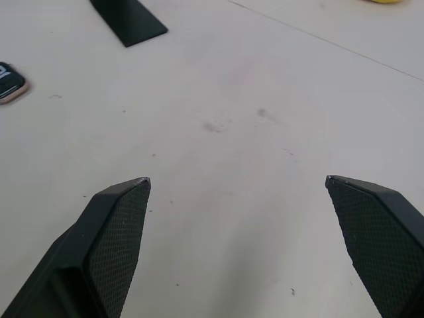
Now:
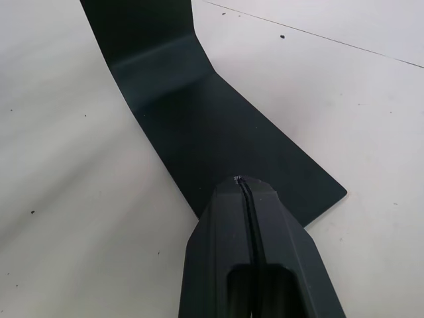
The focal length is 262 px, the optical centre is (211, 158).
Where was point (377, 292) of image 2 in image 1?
[169, 55]
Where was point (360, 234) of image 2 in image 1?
[170, 44]
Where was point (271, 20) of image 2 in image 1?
out of view
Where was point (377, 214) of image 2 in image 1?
[178, 40]
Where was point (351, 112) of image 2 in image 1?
[184, 13]
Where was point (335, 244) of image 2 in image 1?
[160, 46]
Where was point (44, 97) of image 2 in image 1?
[45, 0]
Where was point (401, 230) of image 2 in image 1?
[184, 44]
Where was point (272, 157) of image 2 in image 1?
[144, 22]
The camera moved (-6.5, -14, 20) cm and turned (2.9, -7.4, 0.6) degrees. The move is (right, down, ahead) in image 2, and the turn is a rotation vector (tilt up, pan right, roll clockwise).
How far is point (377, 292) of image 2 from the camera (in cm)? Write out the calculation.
In image 1: (169, 55)
Lens distortion: small
With the camera's turn undone = (169, 55) rotated by (-2.9, 7.4, -0.6) degrees = (203, 71)
Shift in y = 71 - 292 = -221 px
Pixels from centre = 71 - 158 = -87 px
Depth = (focal length × move down - pixels from centre × move ahead) / shift = (262 × (-14) - (-87) × 20) / (-221) = (-3668 - (-1740)) / (-221) = -1928 / (-221) = 8.7 cm
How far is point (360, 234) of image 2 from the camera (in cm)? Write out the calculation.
In image 1: (170, 44)
Lens distortion: small
With the camera's turn undone = (170, 44) rotated by (-2.9, 7.4, -0.6) degrees = (204, 61)
Shift in y = 61 - 234 = -173 px
Pixels from centre = 61 - 158 = -97 px
Depth = (focal length × move down - pixels from centre × move ahead) / shift = (262 × (-14) - (-97) × 20) / (-173) = (-3668 - (-1940)) / (-173) = -1728 / (-173) = 10.0 cm
